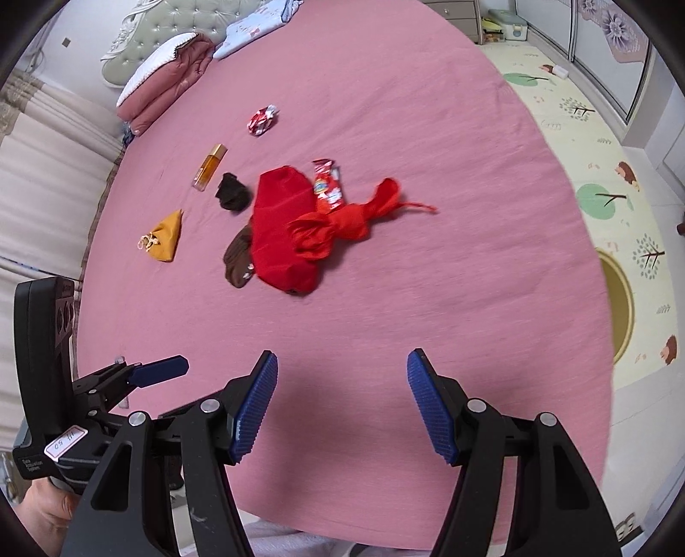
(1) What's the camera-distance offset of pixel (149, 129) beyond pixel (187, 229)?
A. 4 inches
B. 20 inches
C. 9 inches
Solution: B
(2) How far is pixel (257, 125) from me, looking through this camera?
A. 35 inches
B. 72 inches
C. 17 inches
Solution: C
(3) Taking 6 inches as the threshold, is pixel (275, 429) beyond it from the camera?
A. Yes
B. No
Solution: A
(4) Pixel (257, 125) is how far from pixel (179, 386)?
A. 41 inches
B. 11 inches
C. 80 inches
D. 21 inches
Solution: D
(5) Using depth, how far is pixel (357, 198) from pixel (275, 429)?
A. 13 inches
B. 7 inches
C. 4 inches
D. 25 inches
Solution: A
